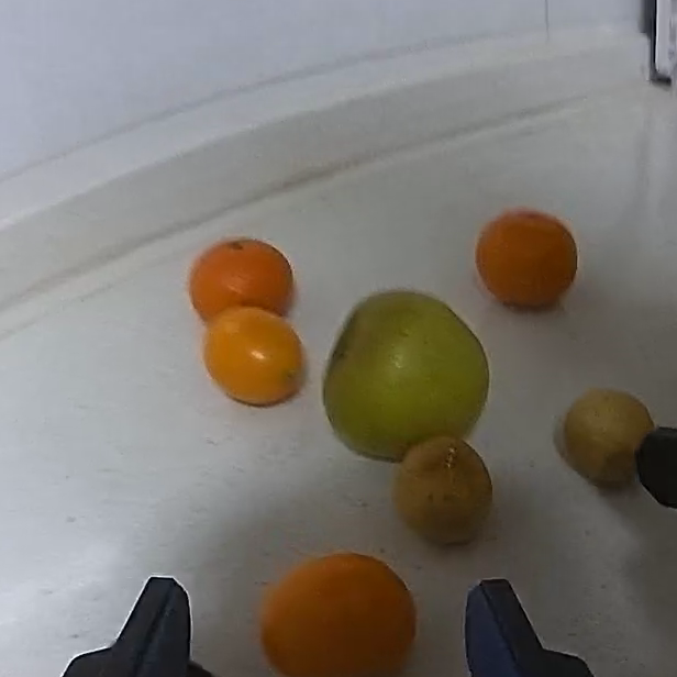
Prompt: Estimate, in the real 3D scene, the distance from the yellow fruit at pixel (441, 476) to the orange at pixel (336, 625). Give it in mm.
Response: About 49 millimeters.

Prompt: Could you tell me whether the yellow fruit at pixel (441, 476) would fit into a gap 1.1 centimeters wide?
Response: nope

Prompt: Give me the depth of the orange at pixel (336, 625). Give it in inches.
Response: About 5.4 inches.

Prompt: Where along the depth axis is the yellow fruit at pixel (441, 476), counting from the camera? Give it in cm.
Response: Roughly 16.7 centimeters.

